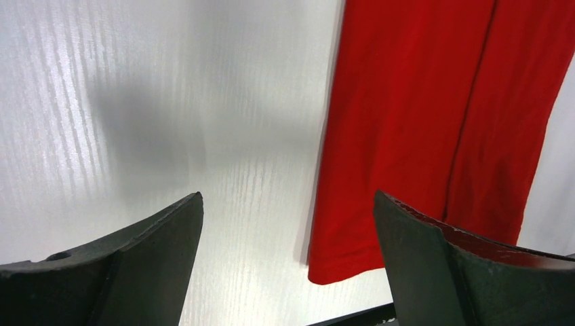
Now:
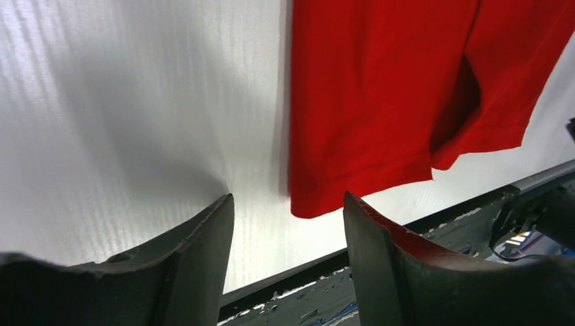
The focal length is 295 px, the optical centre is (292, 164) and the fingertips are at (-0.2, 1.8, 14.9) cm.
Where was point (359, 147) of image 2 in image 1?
[367, 232]
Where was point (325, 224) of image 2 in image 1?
[335, 293]
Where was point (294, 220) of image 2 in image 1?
[310, 286]
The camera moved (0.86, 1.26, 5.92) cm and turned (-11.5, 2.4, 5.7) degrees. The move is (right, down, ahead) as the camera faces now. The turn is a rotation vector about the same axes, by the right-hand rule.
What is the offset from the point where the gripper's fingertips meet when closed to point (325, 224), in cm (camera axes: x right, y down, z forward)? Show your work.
Match in image 1: (335, 293)
Lens distortion: small
Without the rotation = (335, 293) rotated by (11.5, -2.4, -5.7) degrees = (329, 223)
Shift in x = 329 - 325 = 4 px, too small to triangulate
Depth by eye ≈ 20.0 cm
Right of the camera = (x - centre x) * depth / focal length = (325 - 292) * 20.0 / 295 = 2.2 cm
Down from the camera = (y - centre y) * depth / focal length = (224 - 164) * 20.0 / 295 = 4.1 cm
Offset = (right, down, depth) - fingertips = (2.2, 4.1, 20.0) - (-0.2, 1.8, 14.9) = (2.4, 2.3, 5.1) cm
Between the fingers? no
